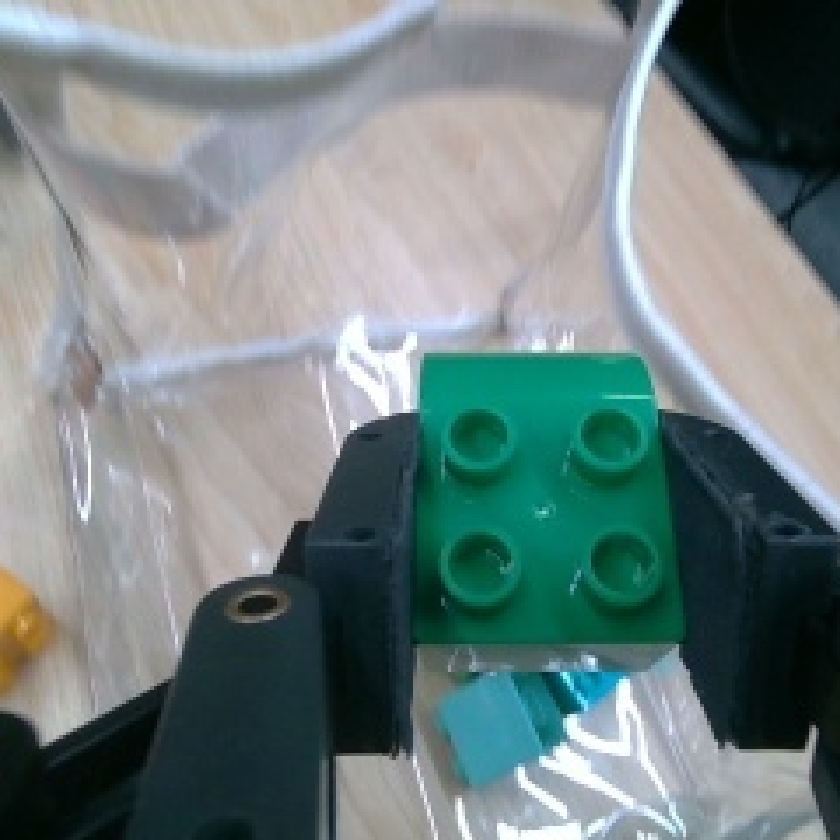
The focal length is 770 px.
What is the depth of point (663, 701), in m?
0.300
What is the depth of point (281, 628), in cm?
6.4
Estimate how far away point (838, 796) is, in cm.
6.7
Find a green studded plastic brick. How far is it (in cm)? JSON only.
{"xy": [547, 568], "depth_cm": 9.0}
